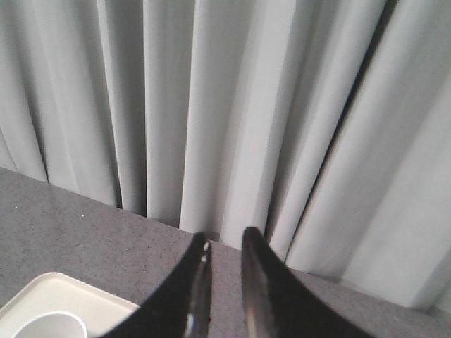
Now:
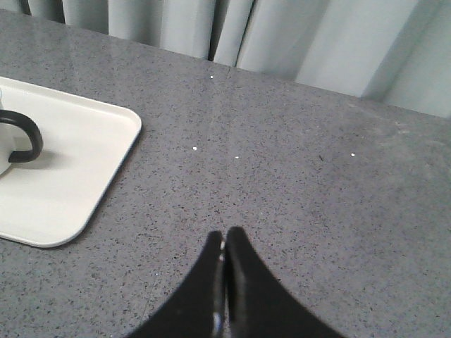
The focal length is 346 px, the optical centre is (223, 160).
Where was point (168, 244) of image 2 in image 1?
out of view
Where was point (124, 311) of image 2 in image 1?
out of view
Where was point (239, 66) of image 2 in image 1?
[287, 264]
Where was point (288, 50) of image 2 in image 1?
[333, 256]
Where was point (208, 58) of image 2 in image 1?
hidden
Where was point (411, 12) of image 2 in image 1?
[447, 251]
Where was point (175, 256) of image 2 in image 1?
out of view
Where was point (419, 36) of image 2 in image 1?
out of view
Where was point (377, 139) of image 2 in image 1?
out of view
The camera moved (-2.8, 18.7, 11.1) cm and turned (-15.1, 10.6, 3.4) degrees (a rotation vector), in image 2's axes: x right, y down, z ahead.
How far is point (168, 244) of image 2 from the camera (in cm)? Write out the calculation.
In image 1: out of view, so can't triangulate
Depth by eye ≈ 36.0 cm
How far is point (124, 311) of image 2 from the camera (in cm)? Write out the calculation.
In image 1: out of view, so can't triangulate
Depth by eye ≈ 30.7 cm
